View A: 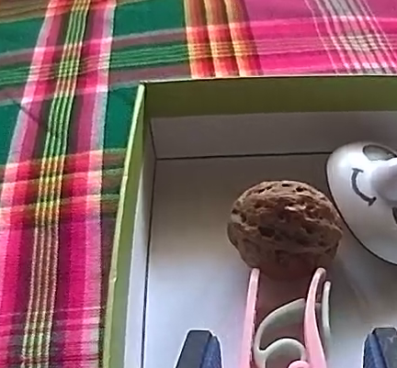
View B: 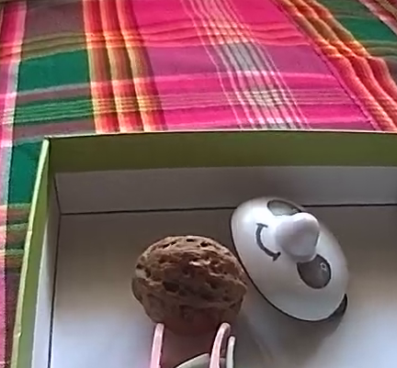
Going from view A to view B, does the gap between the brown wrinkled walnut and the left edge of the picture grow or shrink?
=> shrink
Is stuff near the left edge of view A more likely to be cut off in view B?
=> yes
